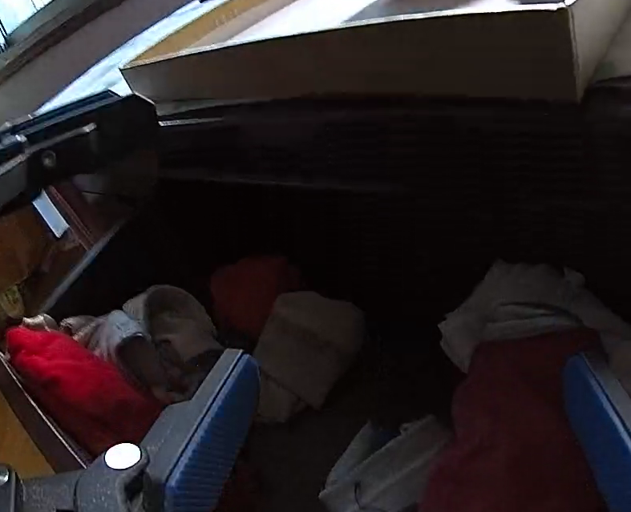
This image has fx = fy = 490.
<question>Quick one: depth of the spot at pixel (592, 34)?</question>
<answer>About 12.3cm from the camera.</answer>
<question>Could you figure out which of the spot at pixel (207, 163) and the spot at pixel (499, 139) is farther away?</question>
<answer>the spot at pixel (207, 163)</answer>
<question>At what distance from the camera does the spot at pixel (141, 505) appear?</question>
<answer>Estimated at 7.5cm.</answer>
